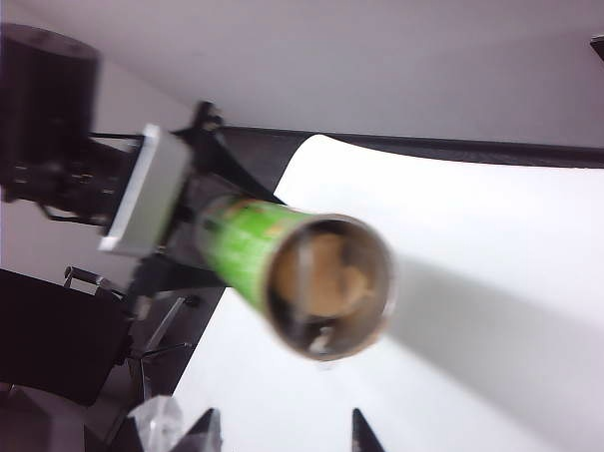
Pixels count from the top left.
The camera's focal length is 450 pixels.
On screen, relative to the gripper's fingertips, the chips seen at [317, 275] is higher.
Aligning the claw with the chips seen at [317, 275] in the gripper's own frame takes 0.3 centimetres to the right and 4.8 centimetres down.
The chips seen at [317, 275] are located 12.4 centimetres from the end effector's fingertips.
